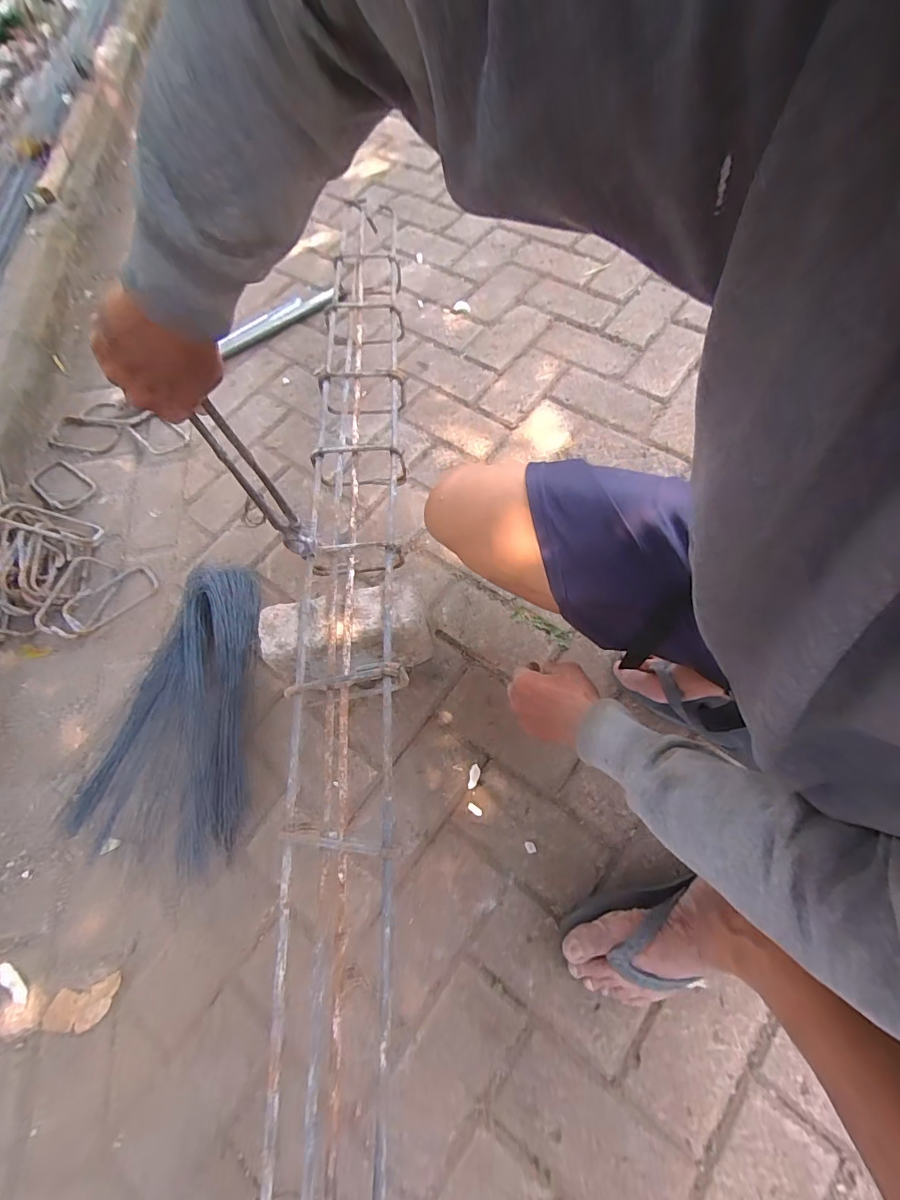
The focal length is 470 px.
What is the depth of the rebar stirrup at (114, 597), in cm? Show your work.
Edges: (56, 635), (155, 574)
Real size: about 20.0 cm
Apparent size = sqrt((155 - 56)^2 + (635 - 574)^2) = 116 px
Depth = focal length * real size / apparent size = 470 * 20.0 / 116 = 81.0 cm
